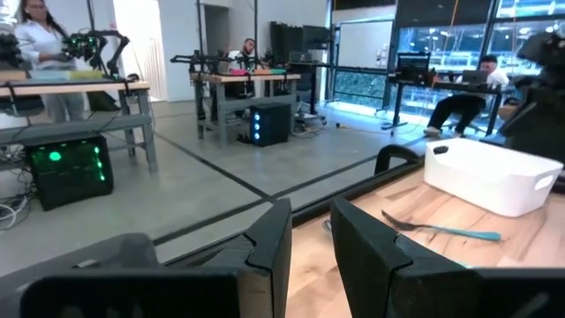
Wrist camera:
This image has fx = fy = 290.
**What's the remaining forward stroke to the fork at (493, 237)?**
Approx. 261 mm

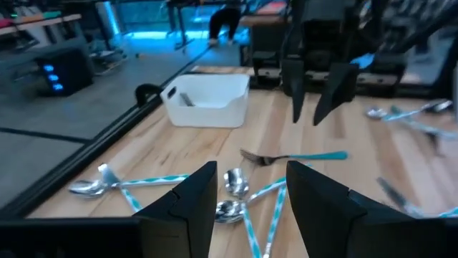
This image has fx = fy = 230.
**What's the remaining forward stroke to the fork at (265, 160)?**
Approx. 297 mm

